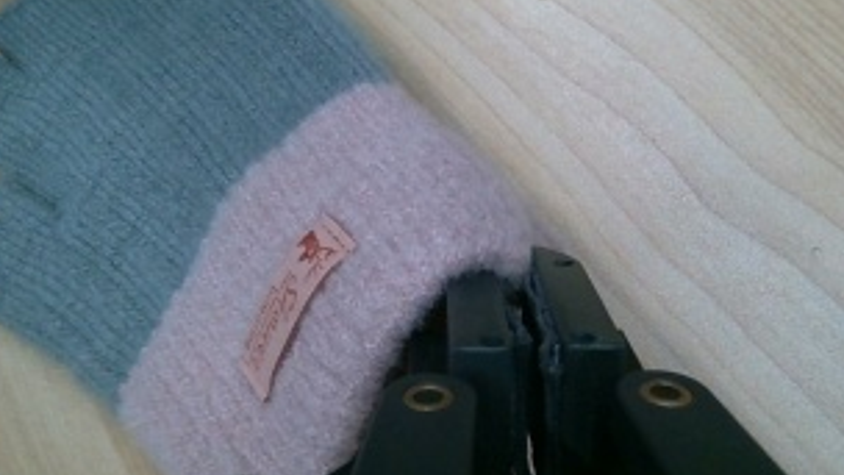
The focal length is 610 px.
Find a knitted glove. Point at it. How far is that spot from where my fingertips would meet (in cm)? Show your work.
Where the fingertips would meet: at (504, 290), depth ≈ 11.2 cm
Knitted glove: at (187, 120), depth ≈ 13.0 cm
Forward = object depth − fingertip depth = 13.0 − 11.2 = 1.8 cm
Right of the fingertips ≈ -6.7 cm
Down from the fingertips ≈ -3.6 cm
Distance = √(forward² + right² + down²) = √(1.8² + (-6.7)² + (-3.6)²) = 7.8 cm
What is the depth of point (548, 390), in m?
0.078
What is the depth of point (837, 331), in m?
0.130
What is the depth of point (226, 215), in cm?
12.0
